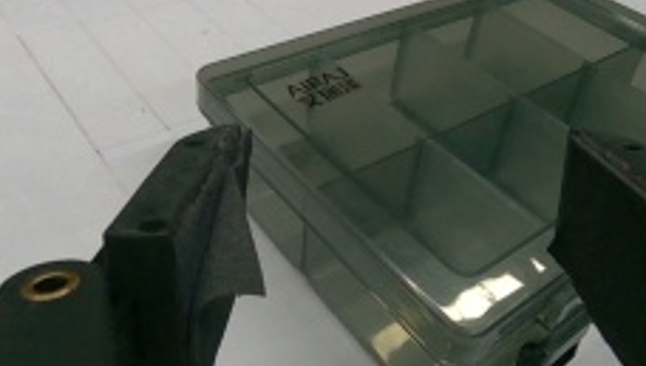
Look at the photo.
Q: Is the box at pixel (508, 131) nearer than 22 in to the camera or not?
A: yes
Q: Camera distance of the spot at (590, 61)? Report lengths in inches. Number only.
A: 10.7
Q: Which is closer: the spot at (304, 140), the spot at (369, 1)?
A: spot at (304, 140)
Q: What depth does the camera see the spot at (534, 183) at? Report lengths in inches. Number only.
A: 9.3
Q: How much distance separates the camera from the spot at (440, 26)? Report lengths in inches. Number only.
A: 10.9
